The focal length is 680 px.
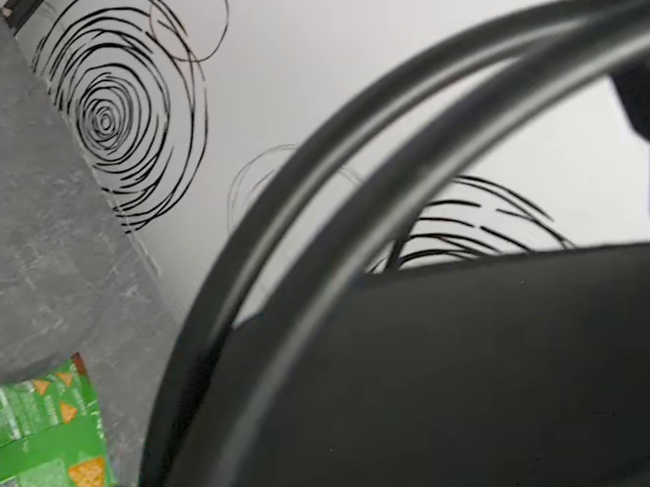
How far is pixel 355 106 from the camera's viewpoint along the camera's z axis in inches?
3.38

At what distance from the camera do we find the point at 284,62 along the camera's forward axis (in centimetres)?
79.7

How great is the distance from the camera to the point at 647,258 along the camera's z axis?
103 mm

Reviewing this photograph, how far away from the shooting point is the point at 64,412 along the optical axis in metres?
0.565

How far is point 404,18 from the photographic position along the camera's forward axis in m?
0.747

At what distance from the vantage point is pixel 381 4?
29.66 inches

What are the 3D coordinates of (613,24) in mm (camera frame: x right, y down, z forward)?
(29, -22, 76)

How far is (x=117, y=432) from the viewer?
0.660m

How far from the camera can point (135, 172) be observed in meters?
0.887

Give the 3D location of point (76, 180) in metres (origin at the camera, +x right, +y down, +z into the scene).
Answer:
(-0.311, -0.070, 0.795)

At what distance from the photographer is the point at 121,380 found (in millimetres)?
695

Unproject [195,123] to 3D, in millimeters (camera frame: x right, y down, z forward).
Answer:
(-170, -144, 847)

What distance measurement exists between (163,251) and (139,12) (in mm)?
303
